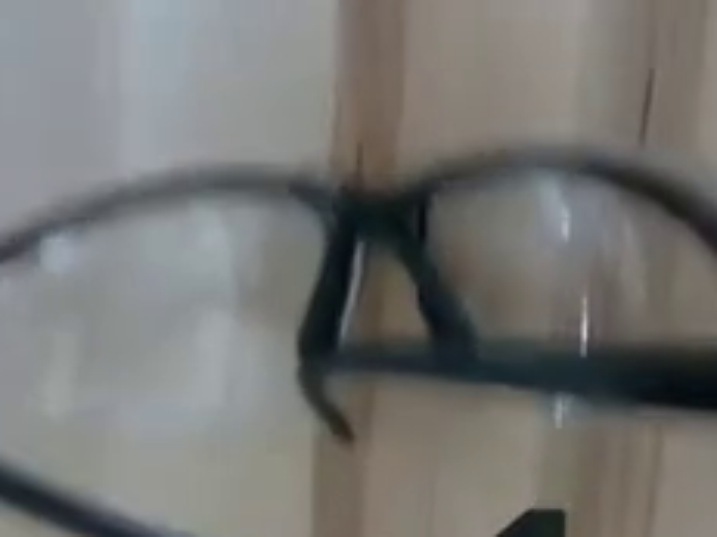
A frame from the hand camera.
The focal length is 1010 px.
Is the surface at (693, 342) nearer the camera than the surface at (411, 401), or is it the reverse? surface at (693, 342)
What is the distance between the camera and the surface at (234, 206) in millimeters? 193
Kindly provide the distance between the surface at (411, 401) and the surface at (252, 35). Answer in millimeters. 70
